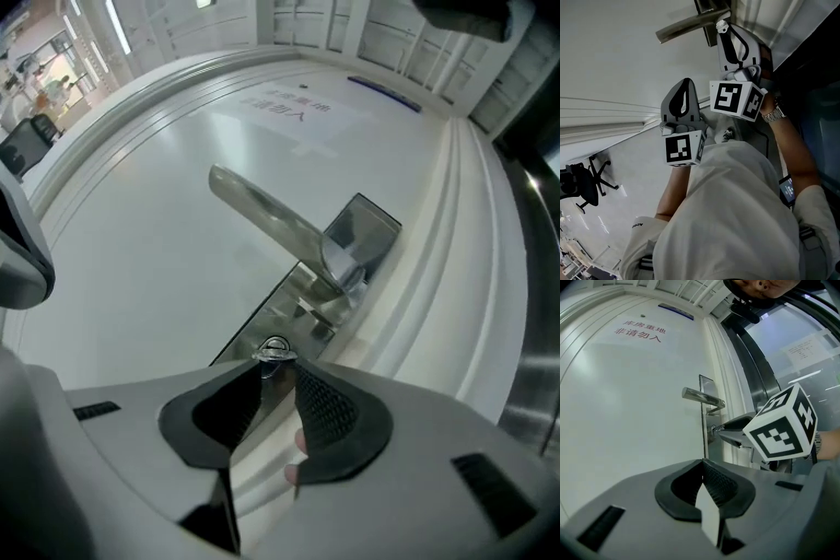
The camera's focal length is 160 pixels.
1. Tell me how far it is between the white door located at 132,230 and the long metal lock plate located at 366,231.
0.298 m
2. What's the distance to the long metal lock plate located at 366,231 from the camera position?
0.166 m
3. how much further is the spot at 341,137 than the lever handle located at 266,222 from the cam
0.113 m
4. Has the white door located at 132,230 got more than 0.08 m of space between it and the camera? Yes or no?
yes
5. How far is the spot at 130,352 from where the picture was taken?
0.139 m
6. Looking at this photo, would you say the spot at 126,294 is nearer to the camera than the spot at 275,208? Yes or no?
no
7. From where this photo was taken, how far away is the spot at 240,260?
0.164 m
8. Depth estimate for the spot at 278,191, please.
0.185 m
